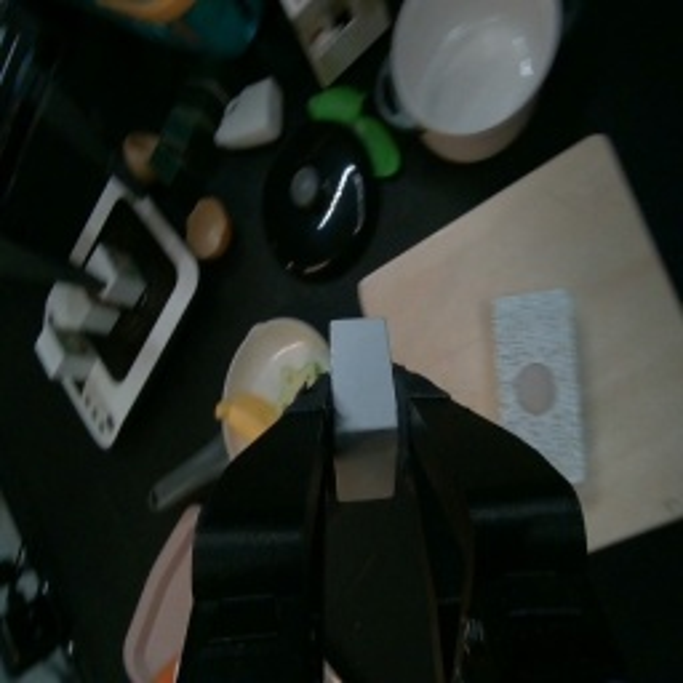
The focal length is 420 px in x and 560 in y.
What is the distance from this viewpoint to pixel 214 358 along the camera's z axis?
41.6 centimetres

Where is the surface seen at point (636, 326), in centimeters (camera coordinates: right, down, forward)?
(21.3, -0.7, 30.1)

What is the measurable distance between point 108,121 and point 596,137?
51.0 centimetres

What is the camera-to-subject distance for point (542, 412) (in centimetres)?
30.2

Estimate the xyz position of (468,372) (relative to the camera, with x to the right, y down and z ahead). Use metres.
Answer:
(0.100, 0.020, 0.335)

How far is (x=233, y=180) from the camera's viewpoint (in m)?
0.43

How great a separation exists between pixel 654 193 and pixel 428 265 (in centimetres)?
17.1

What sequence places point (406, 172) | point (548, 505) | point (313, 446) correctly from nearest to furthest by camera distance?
point (548, 505)
point (313, 446)
point (406, 172)

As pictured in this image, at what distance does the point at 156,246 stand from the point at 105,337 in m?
0.09

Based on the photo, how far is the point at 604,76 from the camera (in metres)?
0.33

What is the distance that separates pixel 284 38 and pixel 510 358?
0.32 meters

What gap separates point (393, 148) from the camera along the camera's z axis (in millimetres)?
370

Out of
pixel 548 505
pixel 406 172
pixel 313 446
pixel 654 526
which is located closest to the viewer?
pixel 548 505

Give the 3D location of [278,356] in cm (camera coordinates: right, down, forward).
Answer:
(-5.7, 1.1, 37.1)

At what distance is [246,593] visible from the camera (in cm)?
7.2

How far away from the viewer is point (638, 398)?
296 mm

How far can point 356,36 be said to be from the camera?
0.37 m

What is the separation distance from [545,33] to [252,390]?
32.2cm

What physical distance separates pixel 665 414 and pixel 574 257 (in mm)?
103

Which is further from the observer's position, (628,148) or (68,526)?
(68,526)

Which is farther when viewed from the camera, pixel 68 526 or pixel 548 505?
pixel 68 526

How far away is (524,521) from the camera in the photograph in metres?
0.07

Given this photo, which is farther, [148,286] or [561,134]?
[148,286]
